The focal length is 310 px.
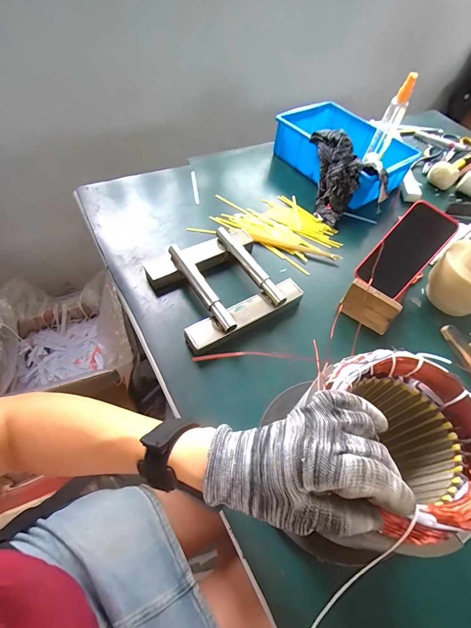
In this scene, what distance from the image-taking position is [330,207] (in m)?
0.656

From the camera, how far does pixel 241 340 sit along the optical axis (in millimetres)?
467

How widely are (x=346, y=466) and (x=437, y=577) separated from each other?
267mm

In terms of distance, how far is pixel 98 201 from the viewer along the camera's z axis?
0.592 m

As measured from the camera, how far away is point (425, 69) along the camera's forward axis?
134.2 centimetres

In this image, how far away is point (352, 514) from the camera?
8.02 inches

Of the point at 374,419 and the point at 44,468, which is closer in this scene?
the point at 374,419

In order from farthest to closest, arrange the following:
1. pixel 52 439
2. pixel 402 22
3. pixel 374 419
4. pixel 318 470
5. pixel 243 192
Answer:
1. pixel 402 22
2. pixel 243 192
3. pixel 52 439
4. pixel 374 419
5. pixel 318 470

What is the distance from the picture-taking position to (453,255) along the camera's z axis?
501 millimetres

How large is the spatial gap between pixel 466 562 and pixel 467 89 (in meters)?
1.872

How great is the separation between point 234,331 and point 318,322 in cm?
15.5

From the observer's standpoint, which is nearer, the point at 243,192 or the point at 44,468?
the point at 44,468

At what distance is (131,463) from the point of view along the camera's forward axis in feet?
0.853

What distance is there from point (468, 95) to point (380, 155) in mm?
1208

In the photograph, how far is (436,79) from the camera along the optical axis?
55.93 inches

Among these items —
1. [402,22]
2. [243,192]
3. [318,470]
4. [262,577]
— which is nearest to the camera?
[318,470]

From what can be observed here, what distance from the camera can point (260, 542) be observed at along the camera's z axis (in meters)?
0.333

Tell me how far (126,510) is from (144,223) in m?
0.482

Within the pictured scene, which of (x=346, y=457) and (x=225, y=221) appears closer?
(x=346, y=457)

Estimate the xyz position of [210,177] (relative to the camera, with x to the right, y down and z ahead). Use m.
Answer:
(-0.065, -0.359, 0.822)

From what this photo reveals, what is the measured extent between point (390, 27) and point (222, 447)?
5.385ft

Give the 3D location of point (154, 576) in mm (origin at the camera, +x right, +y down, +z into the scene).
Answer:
(-113, 370, 440)

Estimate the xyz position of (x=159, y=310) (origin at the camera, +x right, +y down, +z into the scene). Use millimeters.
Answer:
(-119, -5, 489)
